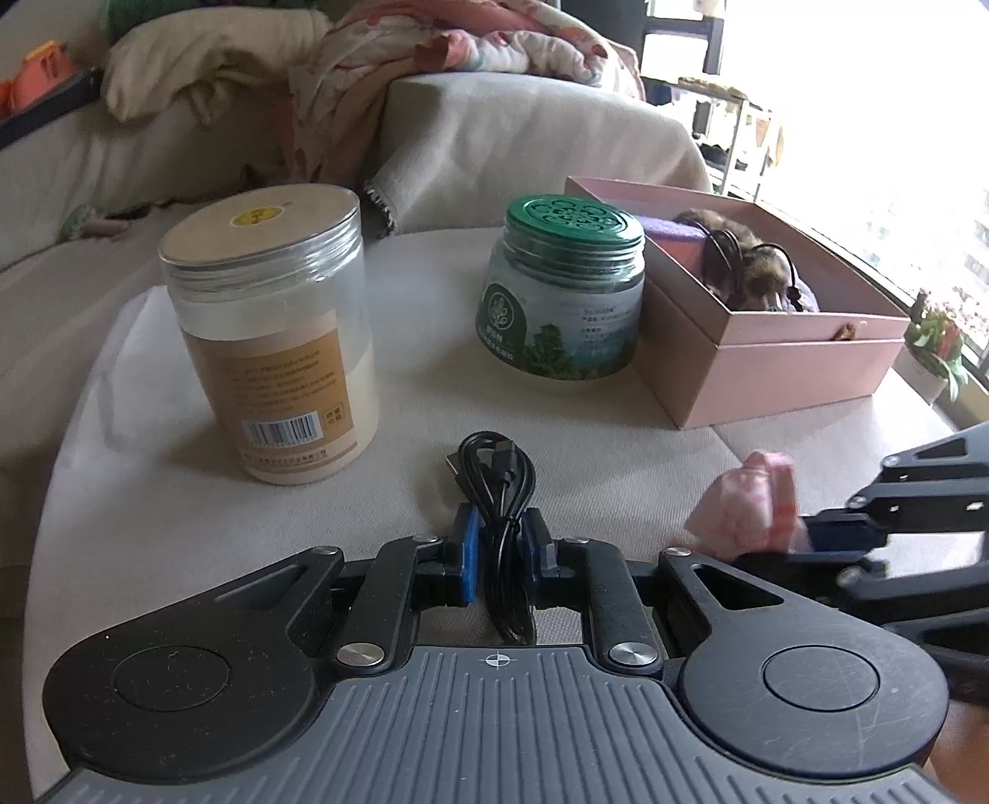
If the image is given a quarter turn counterclockwise, would the green-lidded jar located at (561,300) end up above or below the pale lid? above
If the pale lid and the green-lidded jar located at (561,300) were packed in a box in reverse order from how the photo shows them, which side would the green-lidded jar located at (561,300) be on, left or right? left
If the image centre were the origin and the x-axis pointed right, would the pink box located at (712,364)'s x value be positive or negative? positive
